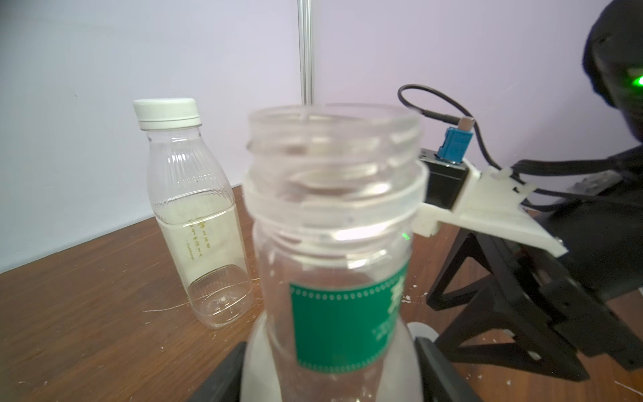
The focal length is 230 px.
Q: What is the length of the labelled bottle @ <188, 185> at its widest or tallest, whichever is longer?
A: about 199 millimetres
